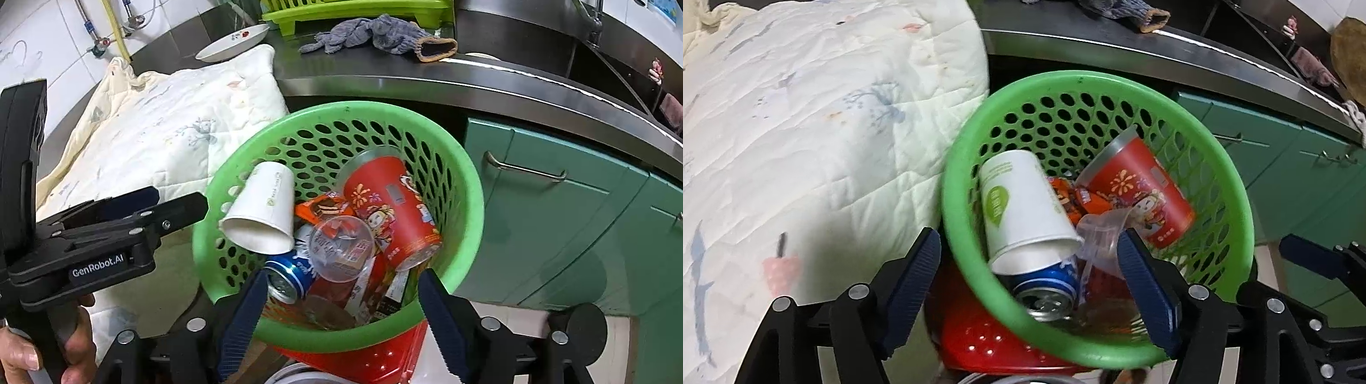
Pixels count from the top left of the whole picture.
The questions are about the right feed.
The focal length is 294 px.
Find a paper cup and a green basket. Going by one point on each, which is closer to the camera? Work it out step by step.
Paper cup: pixel (1022, 211), depth ≈ 19.7 cm
Green basket: pixel (1234, 182), depth ≈ 23.1 cm
Compare the depths: 19.7 < 23.1
Closer: paper cup
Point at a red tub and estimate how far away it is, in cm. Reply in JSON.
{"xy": [1141, 194], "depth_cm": 26.1}
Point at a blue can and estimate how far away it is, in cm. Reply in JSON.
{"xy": [1048, 285], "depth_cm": 22.9}
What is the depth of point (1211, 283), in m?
0.196
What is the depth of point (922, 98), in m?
0.250
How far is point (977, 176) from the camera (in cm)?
23.7
